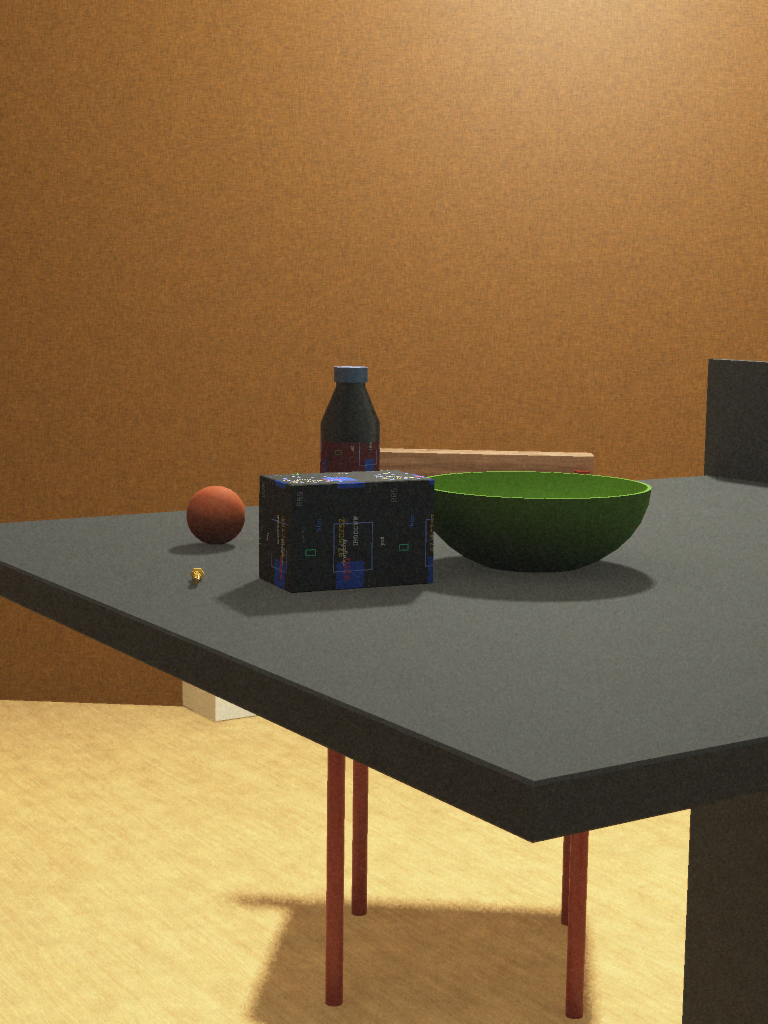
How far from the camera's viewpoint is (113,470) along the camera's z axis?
4.342m

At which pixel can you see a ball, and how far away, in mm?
(215, 515), 1417 mm

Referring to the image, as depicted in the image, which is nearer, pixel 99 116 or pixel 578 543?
pixel 578 543

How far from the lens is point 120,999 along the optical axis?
8.472ft

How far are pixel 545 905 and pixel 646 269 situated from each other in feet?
5.928

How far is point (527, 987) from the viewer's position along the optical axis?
104.24 inches

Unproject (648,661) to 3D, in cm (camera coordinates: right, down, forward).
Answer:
(16.4, 9.3, 100.4)

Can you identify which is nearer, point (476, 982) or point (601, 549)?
point (601, 549)

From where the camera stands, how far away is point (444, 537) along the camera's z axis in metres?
1.327

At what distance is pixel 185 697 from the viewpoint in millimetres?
4393

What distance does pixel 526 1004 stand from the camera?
101.73 inches

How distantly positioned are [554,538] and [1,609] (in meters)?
3.370

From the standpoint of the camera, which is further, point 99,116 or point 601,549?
point 99,116

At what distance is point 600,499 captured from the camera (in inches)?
49.97

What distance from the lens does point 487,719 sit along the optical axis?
862 millimetres

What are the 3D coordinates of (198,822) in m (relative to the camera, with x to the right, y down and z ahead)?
(-0.395, 0.661, 3.449)

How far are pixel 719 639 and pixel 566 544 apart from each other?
0.750 feet

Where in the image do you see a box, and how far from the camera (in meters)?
[346, 530], 1.228 meters

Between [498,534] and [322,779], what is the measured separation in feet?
8.435
